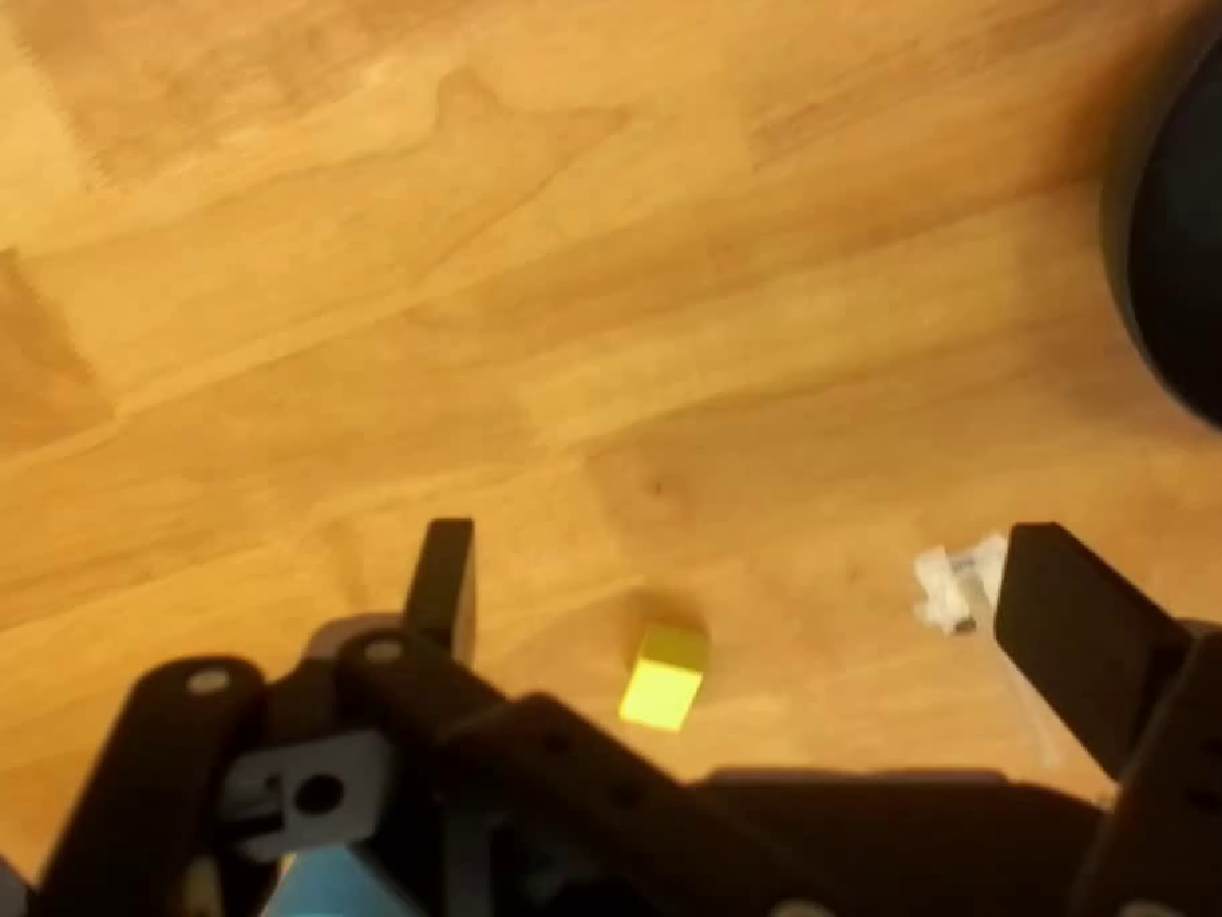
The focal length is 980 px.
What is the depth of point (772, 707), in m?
0.459
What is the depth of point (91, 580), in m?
0.450
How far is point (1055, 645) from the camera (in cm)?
14.3
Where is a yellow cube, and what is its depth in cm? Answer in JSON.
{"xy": [668, 674], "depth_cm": 41.8}
